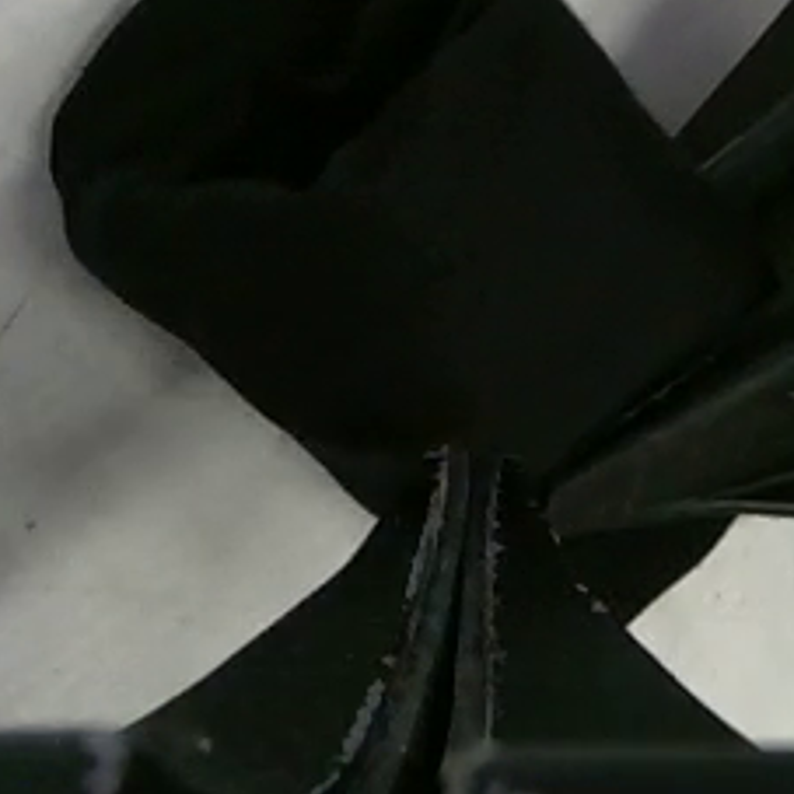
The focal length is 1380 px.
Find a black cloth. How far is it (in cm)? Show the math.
Pixel: (351, 155)
Opposite edges: (222, 372), (569, 12)
Span in the image = sqrt((569 - 222)^2 + (372 - 12)^2) = 500 px
Actual span ≈ 5.9 cm
Depth = focal length * actual span / span in the image = 1380 * 5.9 / 500 = 16.3 cm
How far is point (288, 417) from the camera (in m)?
0.166
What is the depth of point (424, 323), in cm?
15.7
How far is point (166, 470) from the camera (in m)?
0.181
